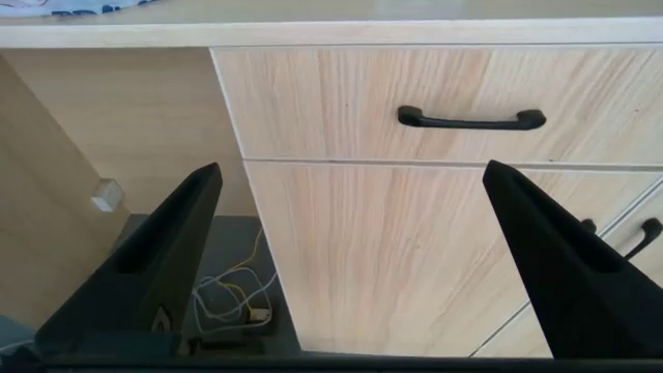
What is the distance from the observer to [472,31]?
0.851 ft

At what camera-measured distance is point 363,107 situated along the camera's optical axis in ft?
1.029

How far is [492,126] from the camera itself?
1.004 feet

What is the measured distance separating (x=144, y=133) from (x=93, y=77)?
7.61 inches

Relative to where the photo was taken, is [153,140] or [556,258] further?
[153,140]

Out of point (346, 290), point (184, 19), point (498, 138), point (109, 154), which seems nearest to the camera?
point (184, 19)

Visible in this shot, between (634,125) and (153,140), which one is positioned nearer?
(634,125)

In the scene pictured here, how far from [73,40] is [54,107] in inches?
34.25

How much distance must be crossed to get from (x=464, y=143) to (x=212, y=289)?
3.343 feet

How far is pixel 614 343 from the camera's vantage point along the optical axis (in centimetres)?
6.8

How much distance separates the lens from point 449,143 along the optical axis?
0.342 m

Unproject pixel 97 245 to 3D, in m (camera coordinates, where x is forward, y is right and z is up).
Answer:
(1.170, -0.809, -0.203)

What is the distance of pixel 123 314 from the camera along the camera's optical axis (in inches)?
2.55

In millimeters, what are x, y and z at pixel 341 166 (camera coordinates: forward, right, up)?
(373, 11, 22)

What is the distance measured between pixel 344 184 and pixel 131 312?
0.336 m

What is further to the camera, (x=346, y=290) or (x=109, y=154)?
(x=109, y=154)

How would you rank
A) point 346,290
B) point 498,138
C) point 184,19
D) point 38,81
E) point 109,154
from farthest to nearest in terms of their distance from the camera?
point 109,154
point 38,81
point 346,290
point 498,138
point 184,19

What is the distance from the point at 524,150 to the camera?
13.66 inches

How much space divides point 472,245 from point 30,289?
1144 millimetres

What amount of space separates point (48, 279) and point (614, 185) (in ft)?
4.342

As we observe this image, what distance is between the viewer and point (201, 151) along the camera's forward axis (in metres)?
1.052

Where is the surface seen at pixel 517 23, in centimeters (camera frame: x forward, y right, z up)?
(25.4, 14.0, 12.3)

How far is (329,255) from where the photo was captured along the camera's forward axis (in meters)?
0.522
